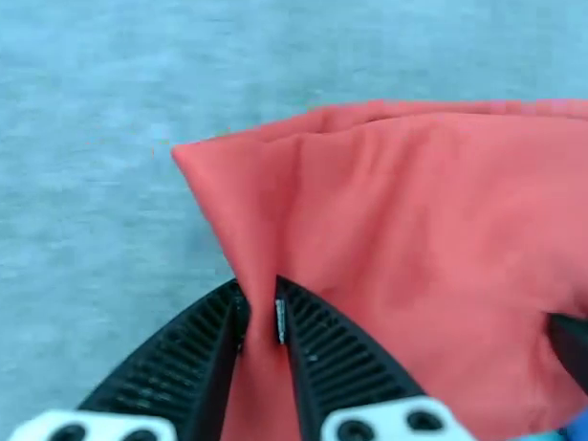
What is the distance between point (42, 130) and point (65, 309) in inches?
3.66

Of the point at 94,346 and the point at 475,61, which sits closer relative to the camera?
the point at 94,346

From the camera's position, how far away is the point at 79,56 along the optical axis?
9.13 inches

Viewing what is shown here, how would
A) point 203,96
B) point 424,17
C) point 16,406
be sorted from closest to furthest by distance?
point 16,406
point 203,96
point 424,17

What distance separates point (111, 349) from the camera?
0.733ft

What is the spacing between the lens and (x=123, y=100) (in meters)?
0.238

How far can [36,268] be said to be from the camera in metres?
0.215

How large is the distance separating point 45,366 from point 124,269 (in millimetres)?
59

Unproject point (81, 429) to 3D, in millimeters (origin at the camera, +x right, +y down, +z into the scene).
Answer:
(-35, 34, 72)

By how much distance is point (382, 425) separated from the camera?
7.4 cm

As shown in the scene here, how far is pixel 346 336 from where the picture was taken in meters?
0.099

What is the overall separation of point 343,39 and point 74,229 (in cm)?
20.9

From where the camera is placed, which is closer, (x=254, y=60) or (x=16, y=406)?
(x=16, y=406)

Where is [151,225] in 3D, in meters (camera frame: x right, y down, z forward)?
(-0.078, 0.003, 0.236)

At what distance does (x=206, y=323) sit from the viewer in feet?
0.347

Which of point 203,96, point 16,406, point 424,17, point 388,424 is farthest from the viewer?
point 424,17

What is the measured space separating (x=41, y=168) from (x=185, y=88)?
3.50 inches

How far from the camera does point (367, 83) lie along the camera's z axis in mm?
300

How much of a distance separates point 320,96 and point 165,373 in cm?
23.0

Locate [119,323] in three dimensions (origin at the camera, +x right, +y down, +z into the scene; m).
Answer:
(-0.091, 0.054, 0.226)

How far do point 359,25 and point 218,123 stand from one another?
12.8 cm

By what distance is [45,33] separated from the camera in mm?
227

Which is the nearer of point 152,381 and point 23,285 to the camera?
point 152,381
